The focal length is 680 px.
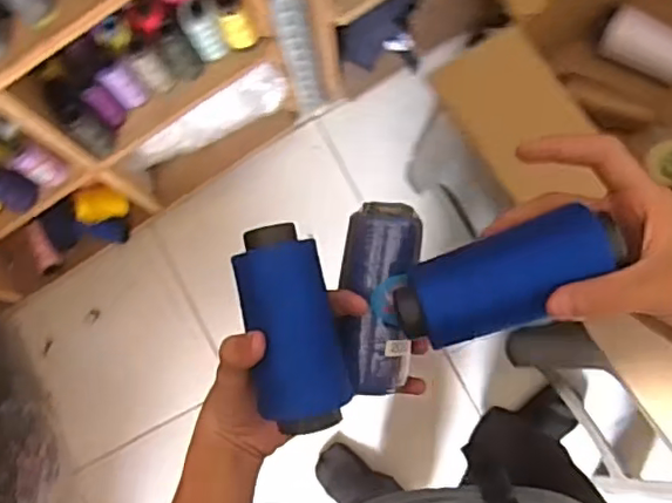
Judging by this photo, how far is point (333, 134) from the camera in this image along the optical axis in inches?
55.89

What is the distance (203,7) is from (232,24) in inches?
1.77

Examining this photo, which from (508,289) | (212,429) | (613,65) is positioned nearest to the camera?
(508,289)

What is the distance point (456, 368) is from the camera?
4.313ft

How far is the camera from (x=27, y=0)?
747 mm

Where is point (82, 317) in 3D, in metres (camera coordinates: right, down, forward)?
(-0.536, 0.139, 1.389)

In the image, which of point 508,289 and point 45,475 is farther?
point 45,475

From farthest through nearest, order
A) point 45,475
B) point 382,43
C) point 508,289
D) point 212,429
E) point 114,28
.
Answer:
1. point 382,43
2. point 45,475
3. point 114,28
4. point 212,429
5. point 508,289

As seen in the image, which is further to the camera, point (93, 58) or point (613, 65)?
point (93, 58)

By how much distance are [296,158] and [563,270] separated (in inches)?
43.60

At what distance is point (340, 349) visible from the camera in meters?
0.394

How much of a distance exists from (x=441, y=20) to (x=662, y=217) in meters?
1.045

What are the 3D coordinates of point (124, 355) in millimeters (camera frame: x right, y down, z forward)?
(-458, 226, 1419)

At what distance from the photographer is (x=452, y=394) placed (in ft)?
4.284

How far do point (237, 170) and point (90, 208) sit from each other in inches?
11.94

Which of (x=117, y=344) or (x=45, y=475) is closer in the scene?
(x=45, y=475)

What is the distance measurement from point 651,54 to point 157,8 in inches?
24.86

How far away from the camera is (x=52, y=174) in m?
1.034

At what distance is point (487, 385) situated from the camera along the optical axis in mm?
1300

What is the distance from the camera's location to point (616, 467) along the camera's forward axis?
1.158 metres

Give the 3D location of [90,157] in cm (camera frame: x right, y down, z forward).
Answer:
(-37.5, -13.9, 103.7)

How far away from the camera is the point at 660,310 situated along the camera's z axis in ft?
1.208

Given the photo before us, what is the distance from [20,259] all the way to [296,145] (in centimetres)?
59.6
